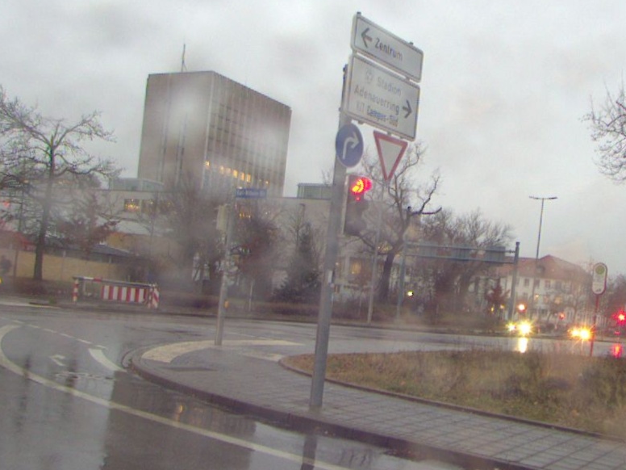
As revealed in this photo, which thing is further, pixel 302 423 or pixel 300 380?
pixel 300 380

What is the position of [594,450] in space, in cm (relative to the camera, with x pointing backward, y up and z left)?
(-971, -261, -357)

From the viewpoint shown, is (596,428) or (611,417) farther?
(611,417)

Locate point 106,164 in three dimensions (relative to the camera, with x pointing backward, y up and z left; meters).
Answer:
(-54.34, 4.40, 13.60)

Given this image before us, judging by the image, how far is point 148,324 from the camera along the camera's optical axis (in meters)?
32.0

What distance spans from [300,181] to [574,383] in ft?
22.3

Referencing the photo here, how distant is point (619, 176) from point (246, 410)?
18748mm

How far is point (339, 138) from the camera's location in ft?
36.4

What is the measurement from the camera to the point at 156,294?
32.2 metres

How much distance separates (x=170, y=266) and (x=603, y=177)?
58980 millimetres

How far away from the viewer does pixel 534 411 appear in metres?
11.9

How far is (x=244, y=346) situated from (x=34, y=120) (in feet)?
132

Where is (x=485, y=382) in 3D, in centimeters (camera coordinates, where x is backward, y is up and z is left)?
(-1395, -253, -309)

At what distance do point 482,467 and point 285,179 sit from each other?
15.9ft

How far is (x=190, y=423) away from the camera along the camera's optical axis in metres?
9.20

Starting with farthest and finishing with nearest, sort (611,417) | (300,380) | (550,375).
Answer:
(550,375)
(300,380)
(611,417)

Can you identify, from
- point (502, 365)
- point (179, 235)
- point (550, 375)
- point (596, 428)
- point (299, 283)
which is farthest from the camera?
point (299, 283)

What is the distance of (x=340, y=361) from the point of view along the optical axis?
1660 cm

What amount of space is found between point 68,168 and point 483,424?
50597 millimetres

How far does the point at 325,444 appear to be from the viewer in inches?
349

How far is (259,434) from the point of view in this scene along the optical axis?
9161mm

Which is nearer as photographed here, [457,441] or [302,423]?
[457,441]

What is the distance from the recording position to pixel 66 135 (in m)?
57.2
